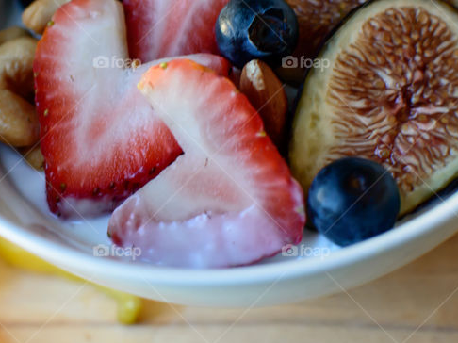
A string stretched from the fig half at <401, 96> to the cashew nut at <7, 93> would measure 72 millimetres.
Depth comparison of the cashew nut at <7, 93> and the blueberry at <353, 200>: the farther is the cashew nut.
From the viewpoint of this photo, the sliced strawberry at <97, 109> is 202 millimetres away.
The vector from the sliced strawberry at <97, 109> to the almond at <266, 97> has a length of 30 millimetres.
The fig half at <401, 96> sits 206 millimetres from the camera.
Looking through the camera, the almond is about 194 millimetres away.
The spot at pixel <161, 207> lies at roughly 193 millimetres from the camera.
